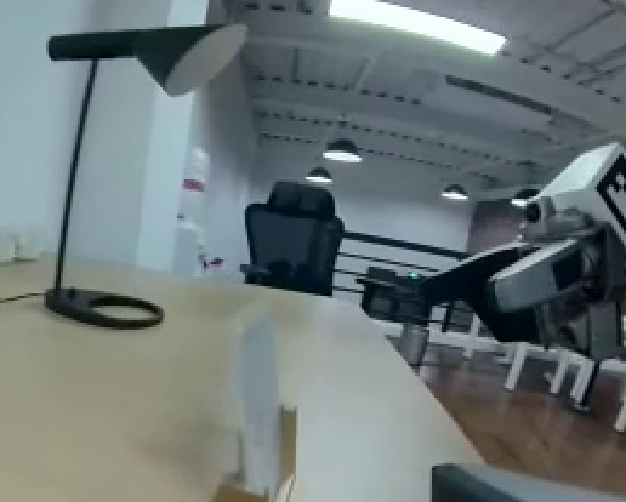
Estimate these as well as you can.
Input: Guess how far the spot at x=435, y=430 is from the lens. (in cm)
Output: 37.1 centimetres from the camera.
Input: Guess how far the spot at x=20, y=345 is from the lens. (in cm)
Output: 32.6 centimetres from the camera.
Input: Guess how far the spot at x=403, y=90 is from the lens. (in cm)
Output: 461.5 centimetres from the camera.
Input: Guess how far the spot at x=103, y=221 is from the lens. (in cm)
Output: 122.0 centimetres from the camera.
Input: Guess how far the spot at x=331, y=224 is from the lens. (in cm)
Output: 184.8 centimetres from the camera.
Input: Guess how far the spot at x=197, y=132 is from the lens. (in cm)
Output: 274.4 centimetres from the camera.
